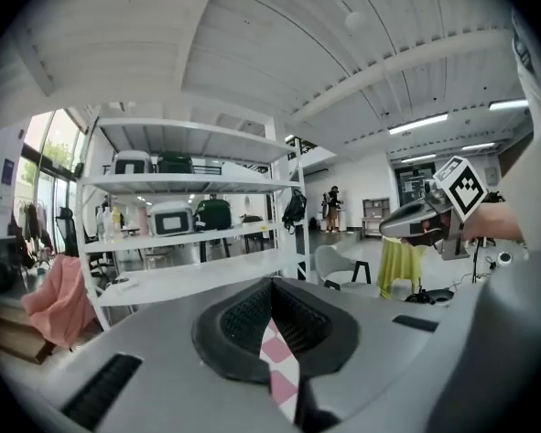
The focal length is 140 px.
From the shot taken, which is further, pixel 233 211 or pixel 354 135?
pixel 233 211

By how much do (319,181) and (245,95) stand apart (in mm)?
4074

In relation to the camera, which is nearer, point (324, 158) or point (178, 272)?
point (178, 272)

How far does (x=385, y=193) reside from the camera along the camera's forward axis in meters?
3.423

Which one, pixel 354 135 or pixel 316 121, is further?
pixel 354 135

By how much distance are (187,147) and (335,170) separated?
4652 mm

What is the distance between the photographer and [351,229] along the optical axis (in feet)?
14.066

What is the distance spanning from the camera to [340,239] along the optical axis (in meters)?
3.350

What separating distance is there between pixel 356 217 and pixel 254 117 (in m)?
4.163

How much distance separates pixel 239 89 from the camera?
1.463 m

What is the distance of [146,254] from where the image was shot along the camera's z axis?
5.013 feet

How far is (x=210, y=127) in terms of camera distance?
93.4 cm

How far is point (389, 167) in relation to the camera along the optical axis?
337.1 cm

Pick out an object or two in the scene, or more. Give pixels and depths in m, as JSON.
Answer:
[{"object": "shelving rack", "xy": [196, 238], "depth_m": 0.888}]

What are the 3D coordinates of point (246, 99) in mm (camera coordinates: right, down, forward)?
(-344, -1708, 1616)

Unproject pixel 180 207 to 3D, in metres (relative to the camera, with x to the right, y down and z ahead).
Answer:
(-0.653, -0.062, 0.900)

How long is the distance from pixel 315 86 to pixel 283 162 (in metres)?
1.251

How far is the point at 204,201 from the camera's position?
105.6 cm
